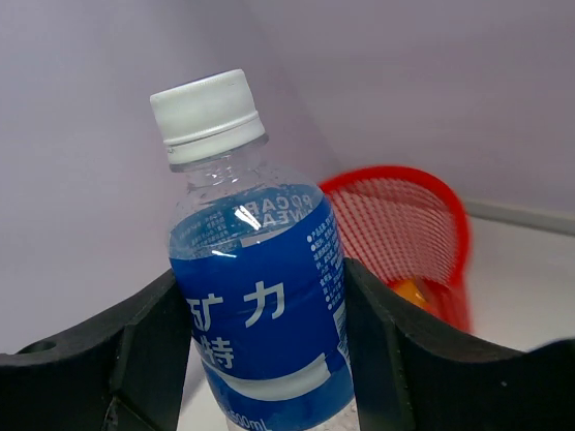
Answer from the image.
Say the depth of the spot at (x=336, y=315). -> 13.1 centimetres
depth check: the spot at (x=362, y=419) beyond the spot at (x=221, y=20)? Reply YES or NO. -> NO
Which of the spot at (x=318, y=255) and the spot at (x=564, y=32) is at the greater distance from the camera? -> the spot at (x=564, y=32)
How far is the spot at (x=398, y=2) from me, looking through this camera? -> 48.8 centimetres
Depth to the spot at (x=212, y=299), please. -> 11.8 centimetres
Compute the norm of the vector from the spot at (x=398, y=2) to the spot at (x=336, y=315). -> 47.3 centimetres
